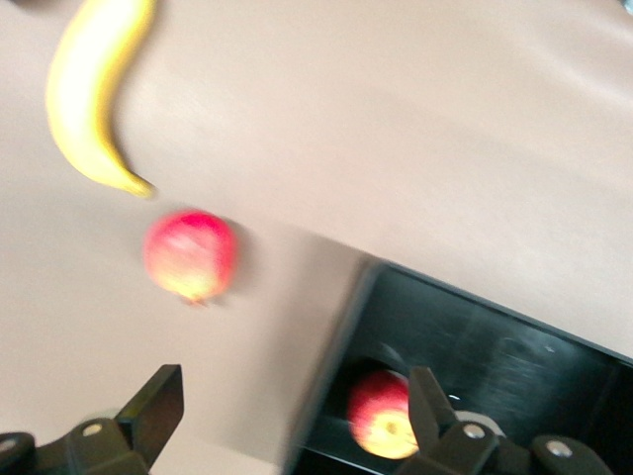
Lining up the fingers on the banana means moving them eighteen centimetres to the left and twenty-three centimetres up.
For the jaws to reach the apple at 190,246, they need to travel ten centimetres to the left, four centimetres up and sixteen centimetres forward.
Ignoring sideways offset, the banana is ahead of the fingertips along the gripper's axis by nineteen centimetres.
